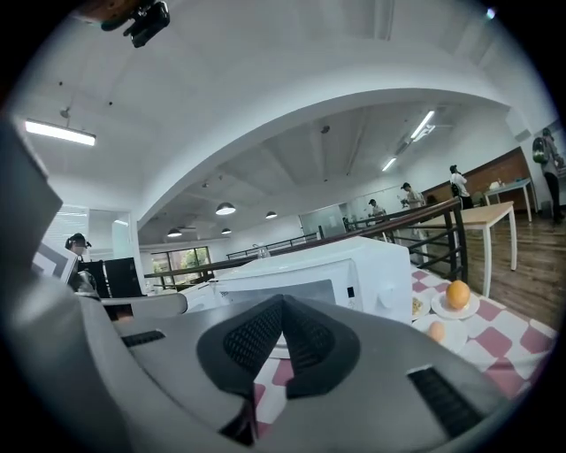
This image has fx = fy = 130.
(1) Given the point at [263, 115] and the point at [296, 312], return the one farther from the camera.
[a] the point at [263, 115] [b] the point at [296, 312]
Solution: [a]
(2) If I'm looking through this camera, how far away is the point at [202, 119]?
[a] 101.6 inches [b] 53.3 inches [c] 27.9 inches
Solution: [b]
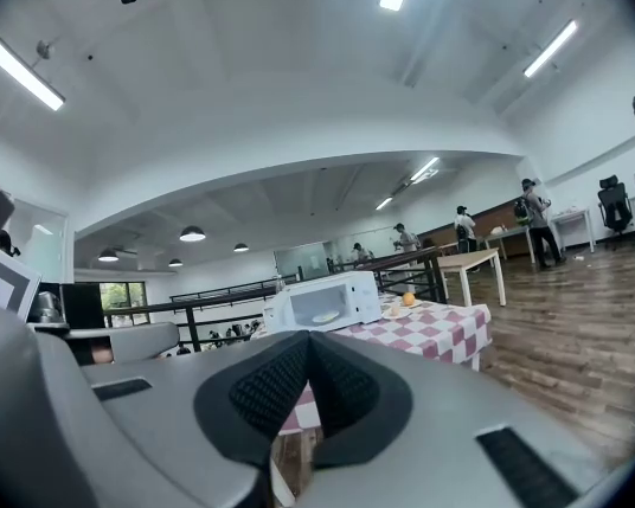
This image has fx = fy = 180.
(3) Given the point at [243, 251] and the point at [389, 317], return the one farther from the camera.
[a] the point at [243, 251] [b] the point at [389, 317]
Solution: [a]
(4) If I'm looking through this camera, how far away is the point at [312, 179]?
[a] 741.4 inches [b] 344.2 inches [c] 159.8 inches [d] 1597.0 inches
Solution: [c]
